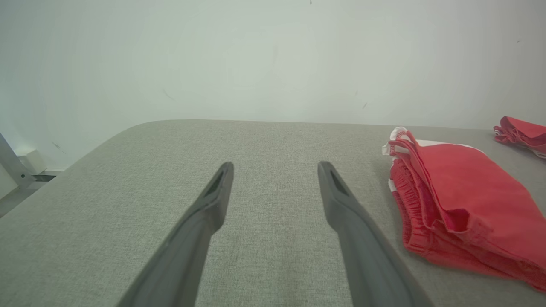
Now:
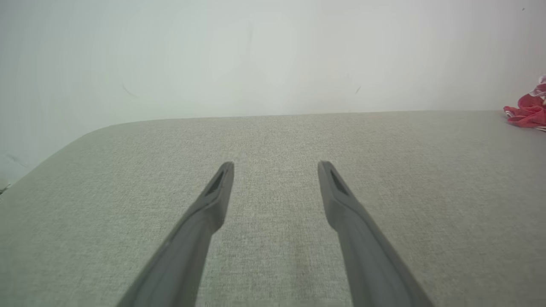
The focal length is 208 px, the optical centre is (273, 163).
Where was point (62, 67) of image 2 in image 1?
[112, 69]
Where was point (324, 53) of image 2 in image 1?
[337, 72]
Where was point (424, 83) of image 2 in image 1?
[425, 103]
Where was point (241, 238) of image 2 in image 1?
[267, 203]
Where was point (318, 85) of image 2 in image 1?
[330, 99]
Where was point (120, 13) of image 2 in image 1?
[167, 29]
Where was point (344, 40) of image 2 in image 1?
[354, 62]
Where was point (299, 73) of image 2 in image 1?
[314, 88]
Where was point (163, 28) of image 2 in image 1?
[202, 44]
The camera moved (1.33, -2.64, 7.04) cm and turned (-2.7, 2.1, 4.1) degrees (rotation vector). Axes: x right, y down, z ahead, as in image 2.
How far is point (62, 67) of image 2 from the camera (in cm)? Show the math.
In image 1: (112, 69)
Lens distortion: too large to triangulate
Estimated depth ≈ 46.4 cm
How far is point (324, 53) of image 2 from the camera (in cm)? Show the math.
In image 1: (337, 72)
Lens distortion: small
With the camera's turn undone = (337, 72) rotated by (2.7, -2.1, -4.1) degrees = (323, 57)
Shift in y = 57 - 53 = 4 px, too small to triangulate
Estimated depth ≈ 49.0 cm
